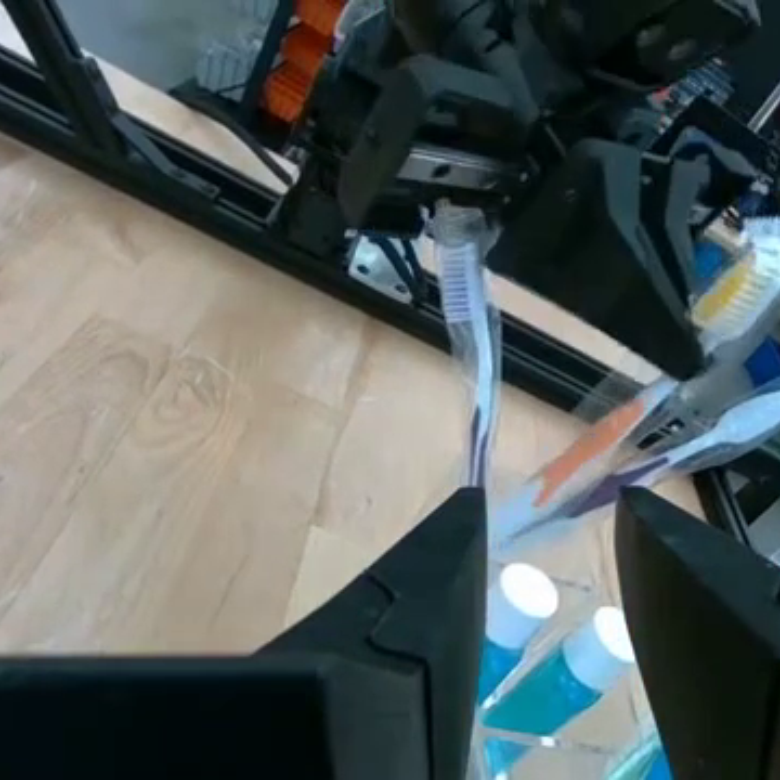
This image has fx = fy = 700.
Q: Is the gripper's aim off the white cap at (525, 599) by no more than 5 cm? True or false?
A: False.
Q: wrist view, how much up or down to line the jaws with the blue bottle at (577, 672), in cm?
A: Down 12.4 cm.
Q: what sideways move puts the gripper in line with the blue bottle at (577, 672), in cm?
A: Right 2.3 cm.
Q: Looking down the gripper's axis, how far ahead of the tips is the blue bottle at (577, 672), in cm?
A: 10.1 cm.
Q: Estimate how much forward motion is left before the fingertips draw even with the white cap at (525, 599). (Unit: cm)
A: 9.9 cm.
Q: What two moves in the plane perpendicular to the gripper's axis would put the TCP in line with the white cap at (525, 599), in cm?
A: Right 0.4 cm; down 9.1 cm.
